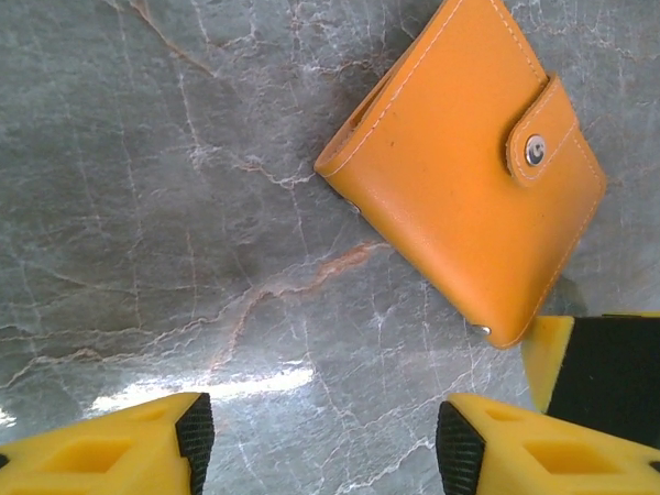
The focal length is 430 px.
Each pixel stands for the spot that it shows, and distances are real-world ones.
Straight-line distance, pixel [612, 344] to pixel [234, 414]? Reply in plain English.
Between pixel [612, 344] and pixel [234, 414], the distance is 11.4 cm.
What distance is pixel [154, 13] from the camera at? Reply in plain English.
Measured from the camera, pixel [154, 13] is 9.9 cm away.
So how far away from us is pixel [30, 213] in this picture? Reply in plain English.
Pixel [30, 213] sits 9.4 cm from the camera.
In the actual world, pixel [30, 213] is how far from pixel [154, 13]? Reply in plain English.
Pixel [154, 13] lies at a distance from pixel [30, 213] of about 5.4 cm.
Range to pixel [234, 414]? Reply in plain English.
Relative to the camera, pixel [234, 414] sits at a depth of 12.6 cm.
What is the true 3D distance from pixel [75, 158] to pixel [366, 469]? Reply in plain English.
As the crow flies, pixel [75, 158] to pixel [366, 469] is 13.7 cm.
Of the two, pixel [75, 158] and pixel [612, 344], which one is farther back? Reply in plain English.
Of pixel [75, 158] and pixel [612, 344], the one sitting further away is pixel [612, 344].
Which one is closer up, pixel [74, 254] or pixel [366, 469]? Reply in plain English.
Of pixel [74, 254] and pixel [366, 469], the lower depth value goes to pixel [74, 254].
